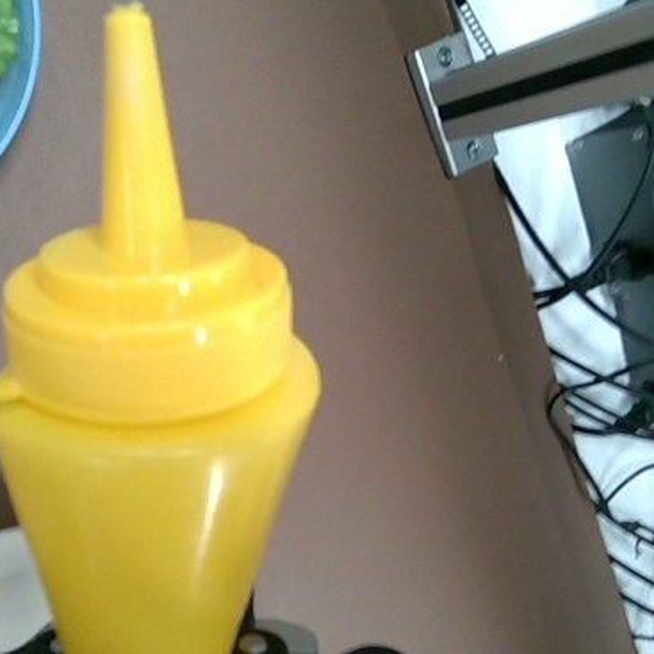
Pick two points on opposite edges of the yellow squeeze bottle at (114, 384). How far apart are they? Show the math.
Real size ~ 3.7 cm
Edge pixels: (7, 349), (298, 445)
Size in pixels = sqrt((298 - 7)**2 + (445 - 349)**2) = 306 px
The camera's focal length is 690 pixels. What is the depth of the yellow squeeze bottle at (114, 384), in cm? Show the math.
Depth = focal length * real size / size in pixels = 690 * 3.7 / 306 = 8.3 cm
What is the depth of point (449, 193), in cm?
43.9
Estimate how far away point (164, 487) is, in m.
0.08
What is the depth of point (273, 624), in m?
0.14
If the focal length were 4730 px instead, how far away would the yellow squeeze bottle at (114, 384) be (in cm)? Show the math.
Depth = focal length * real size / size in pixels = 4730 * 3.7 / 306 = 57.2 cm
